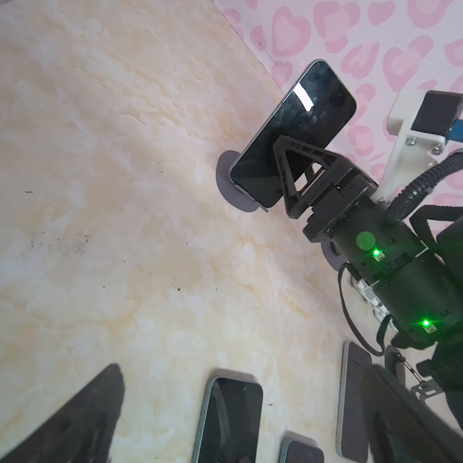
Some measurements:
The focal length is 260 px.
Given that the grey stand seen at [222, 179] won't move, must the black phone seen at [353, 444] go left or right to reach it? left
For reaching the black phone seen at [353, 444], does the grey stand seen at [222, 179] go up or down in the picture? down
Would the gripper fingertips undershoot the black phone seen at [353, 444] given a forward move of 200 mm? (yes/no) no
